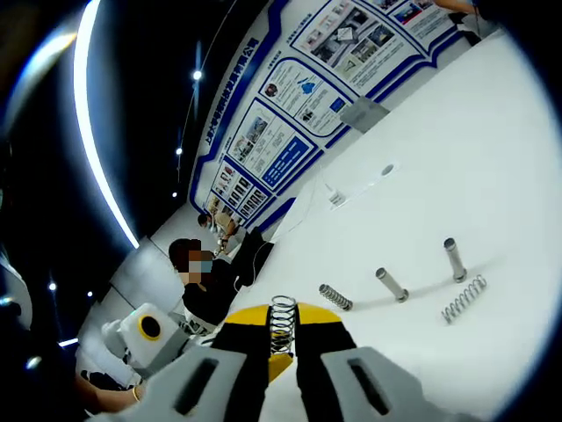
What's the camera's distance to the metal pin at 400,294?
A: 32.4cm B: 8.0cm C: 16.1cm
C
